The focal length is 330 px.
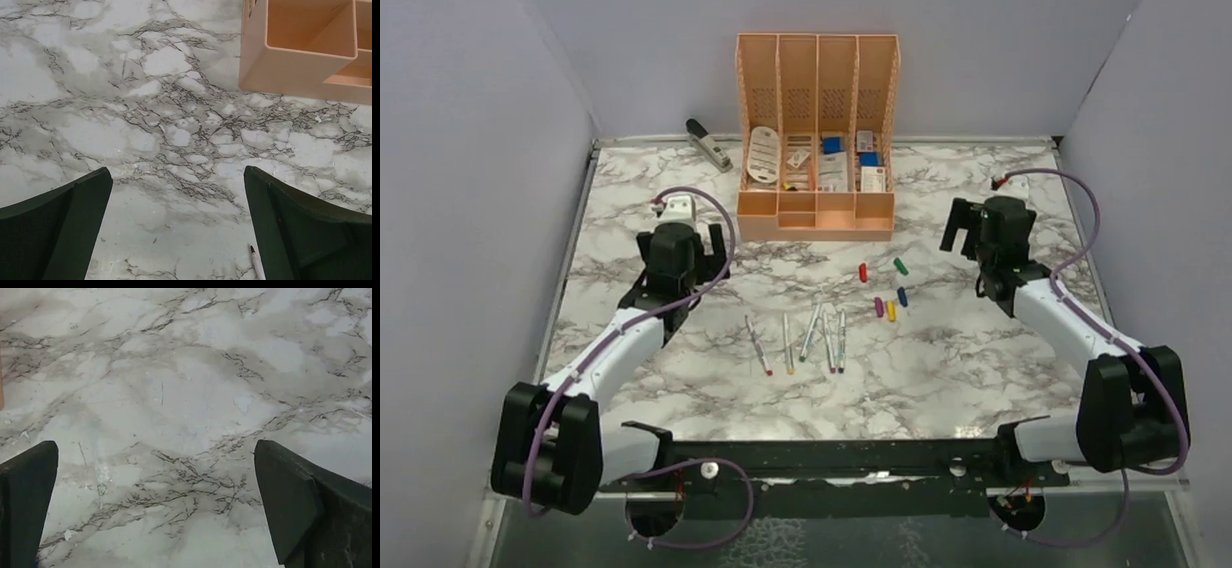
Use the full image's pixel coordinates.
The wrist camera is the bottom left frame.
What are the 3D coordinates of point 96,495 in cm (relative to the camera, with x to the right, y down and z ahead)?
(-7.3, 5.5, 27.2)

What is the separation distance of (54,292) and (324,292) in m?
0.248

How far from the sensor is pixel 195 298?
29.7 centimetres

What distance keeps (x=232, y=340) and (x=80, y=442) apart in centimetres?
15.8

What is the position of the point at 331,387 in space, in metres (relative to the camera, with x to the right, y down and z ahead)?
(0.122, -0.035, 0.285)

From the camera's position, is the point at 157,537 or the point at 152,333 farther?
the point at 152,333

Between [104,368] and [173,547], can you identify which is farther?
[104,368]

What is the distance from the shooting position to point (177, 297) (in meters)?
0.297

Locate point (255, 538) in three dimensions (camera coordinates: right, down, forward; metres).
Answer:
(0.054, 0.086, 0.268)

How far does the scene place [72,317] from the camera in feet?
0.965

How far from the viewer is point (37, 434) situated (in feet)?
0.914

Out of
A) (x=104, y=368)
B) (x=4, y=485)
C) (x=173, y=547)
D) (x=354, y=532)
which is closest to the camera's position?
(x=354, y=532)

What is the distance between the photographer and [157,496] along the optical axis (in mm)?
272

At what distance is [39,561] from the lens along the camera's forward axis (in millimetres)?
264

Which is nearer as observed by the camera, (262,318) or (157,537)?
(157,537)

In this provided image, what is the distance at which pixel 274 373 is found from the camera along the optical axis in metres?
0.287

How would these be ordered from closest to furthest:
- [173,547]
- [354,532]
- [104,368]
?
[354,532]
[173,547]
[104,368]

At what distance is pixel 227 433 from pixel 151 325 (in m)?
0.117

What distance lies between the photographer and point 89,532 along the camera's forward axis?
26.7cm

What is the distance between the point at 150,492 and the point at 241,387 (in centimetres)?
11.5

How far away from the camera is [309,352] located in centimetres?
29.0

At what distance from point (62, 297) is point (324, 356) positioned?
0.793ft

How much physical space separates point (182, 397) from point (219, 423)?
3.8 cm
